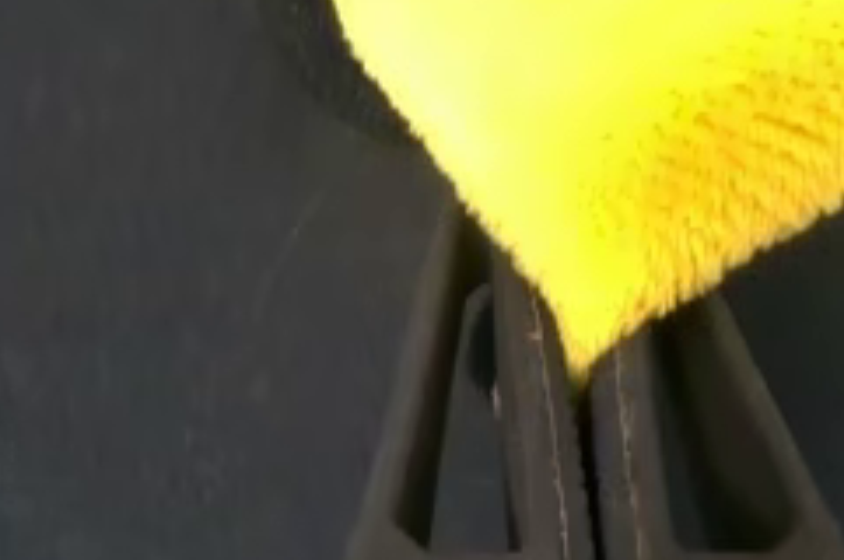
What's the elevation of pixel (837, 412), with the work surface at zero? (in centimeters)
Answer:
0.0 cm
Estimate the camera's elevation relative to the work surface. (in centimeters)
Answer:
25.9 cm
